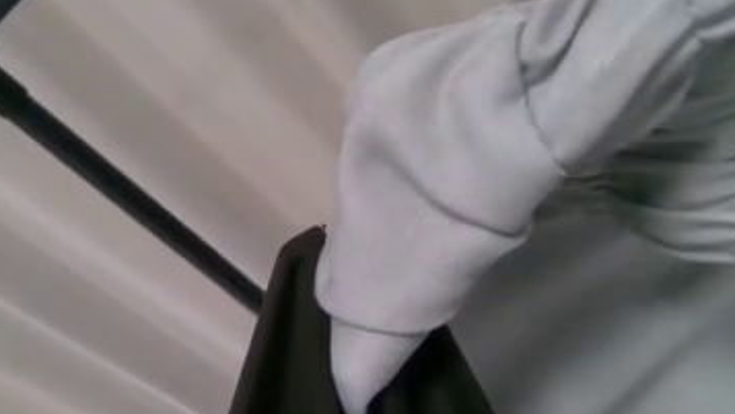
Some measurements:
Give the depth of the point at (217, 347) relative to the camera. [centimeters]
Around 146.6 centimeters
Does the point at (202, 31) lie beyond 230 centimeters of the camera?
No
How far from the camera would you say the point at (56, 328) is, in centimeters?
Around 130.4 centimeters
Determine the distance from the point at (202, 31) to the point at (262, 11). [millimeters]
Around 97 millimeters
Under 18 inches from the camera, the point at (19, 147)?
No
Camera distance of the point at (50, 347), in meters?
Around 1.324 meters
